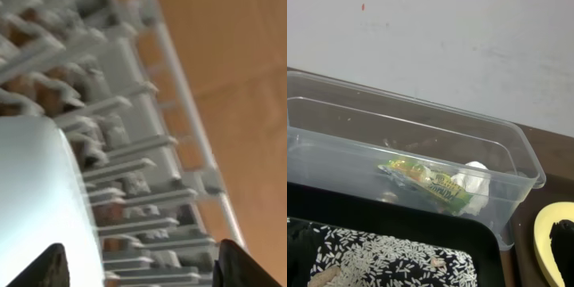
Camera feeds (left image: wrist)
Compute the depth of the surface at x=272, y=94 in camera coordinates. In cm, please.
Looks like 47.9 cm.
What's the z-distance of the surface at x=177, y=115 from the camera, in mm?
395 mm or so.
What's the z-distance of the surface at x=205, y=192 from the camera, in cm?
Estimated at 41.6 cm.
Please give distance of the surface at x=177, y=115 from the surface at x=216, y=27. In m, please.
0.156 m or so.
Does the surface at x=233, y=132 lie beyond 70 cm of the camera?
no
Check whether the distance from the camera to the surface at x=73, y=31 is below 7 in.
no
